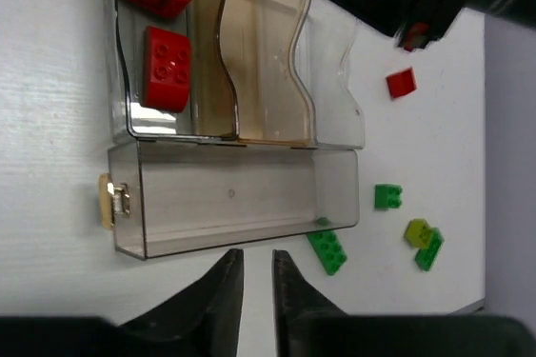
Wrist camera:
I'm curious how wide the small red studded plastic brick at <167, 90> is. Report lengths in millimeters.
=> about 34mm
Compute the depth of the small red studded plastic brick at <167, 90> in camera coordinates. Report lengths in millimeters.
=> about 287mm
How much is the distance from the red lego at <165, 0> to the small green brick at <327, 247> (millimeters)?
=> about 286mm
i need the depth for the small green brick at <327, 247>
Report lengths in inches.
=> about 16.8in
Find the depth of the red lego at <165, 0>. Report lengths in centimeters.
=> about 27.9cm
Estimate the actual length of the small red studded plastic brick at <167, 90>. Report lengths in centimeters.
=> about 6.0cm
